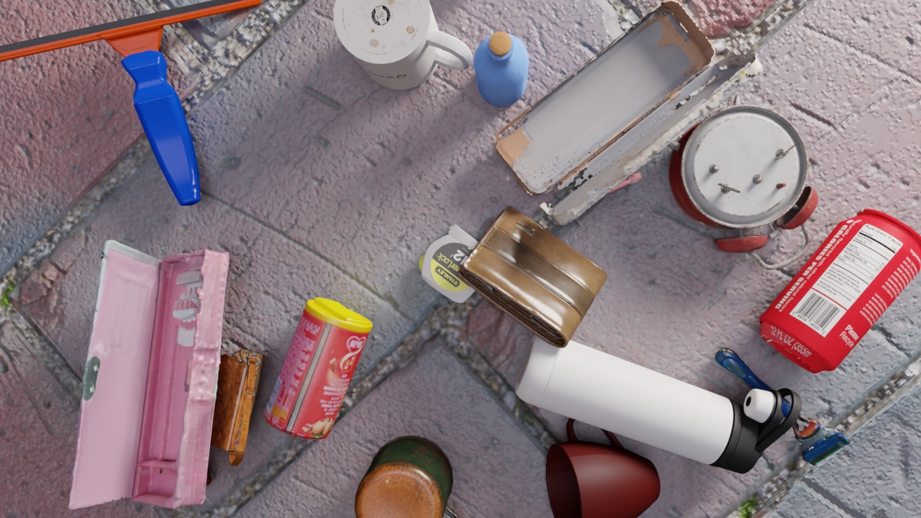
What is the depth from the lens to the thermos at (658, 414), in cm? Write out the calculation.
Edge pixels: (523, 369), (791, 427)
True span across the view ≈ 25.1 cm
Span in the image = √((791 - 523)² + (427 - 369)²) = 274 px
Focal length ≈ 660 px
Distance = focal length × true span / span in the image = 660 × 25.1 / 274 = 60.5 cm
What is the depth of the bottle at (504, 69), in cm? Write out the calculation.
Edge pixels: (501, 31), (501, 107)
True span across the view ≈ 6.7 cm
Span in the image = 107 - 31 = 76 px
Distance = focal length × true span / span in the image = 660 × 6.7 / 76 = 58.2 cm
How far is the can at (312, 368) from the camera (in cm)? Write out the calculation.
Edge pixels: (343, 305), (291, 435)
True span across the view ≈ 13.4 cm
Span in the image = √((343 - 291)² + (435 - 305)²) = 140 px
Distance = focal length × true span / span in the image = 660 × 13.4 / 140 = 63.2 cm
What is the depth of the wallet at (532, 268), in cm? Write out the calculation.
Edge pixels: (482, 237), (585, 314)
True span across the view ≈ 12.0 cm
Span in the image = √((585 - 482)² + (314 - 237)²) = 129 px
Distance = focal length × true span / span in the image = 660 × 12.0 / 129 = 61.4 cm
